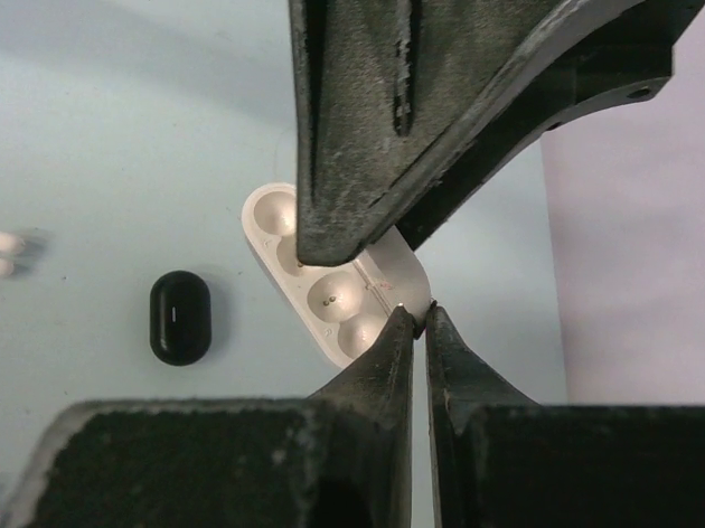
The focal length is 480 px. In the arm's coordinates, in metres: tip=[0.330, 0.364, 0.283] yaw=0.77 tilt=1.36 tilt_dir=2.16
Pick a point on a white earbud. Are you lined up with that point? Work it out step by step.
White earbud: pixel (0, 242)
Going straight down, the gripper lands at: (179, 401)
Gap right in the picture ~ -0.121 m
Gap up in the picture ~ 0.084 m
Picture right, in the arm's axes = (cos(yaw), sin(yaw)) = (cos(0.77), sin(0.77)) = (0.718, 0.696)
Picture up, in the arm's axes = (-sin(yaw), cos(yaw)) = (-0.696, 0.718)
Move = gap right * picture right + gap up * picture up = -0.121 * (0.718, 0.696) + 0.084 * (-0.696, 0.718) = (-0.145, -0.024) m
Target = tip + move = (0.330, 0.364) + (-0.145, -0.024) = (0.185, 0.340) m
Length of the move = sqrt((-0.145)**2 + (-0.024)**2) = 0.147 m
Lined up (within 0.02 m)? 0.147 >= 0.02, so no
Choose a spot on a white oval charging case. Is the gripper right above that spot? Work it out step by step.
White oval charging case: pixel (342, 298)
Going straight down, the gripper lands at: (179, 401)
Gap right in the picture ~ -0.020 m, ignoring height (the point only appears right of the landing spot because of the viewpoint)
Gap up in the picture ~ 0.005 m
Picture right, in the arm's axes = (cos(yaw), sin(yaw)) = (cos(0.77), sin(0.77)) = (0.718, 0.696)
Picture up, in the arm's axes = (-sin(yaw), cos(yaw)) = (-0.696, 0.718)
Move = gap right * picture right + gap up * picture up = -0.020 * (0.718, 0.696) + 0.005 * (-0.696, 0.718) = (-0.018, -0.010) m
Target = tip + move = (0.330, 0.364) + (-0.018, -0.010) = (0.312, 0.354) m
Length of the move = sqrt((-0.018)**2 + (-0.010)**2) = 0.021 m
Lined up (within 0.02 m)? 0.021 >= 0.02, so no
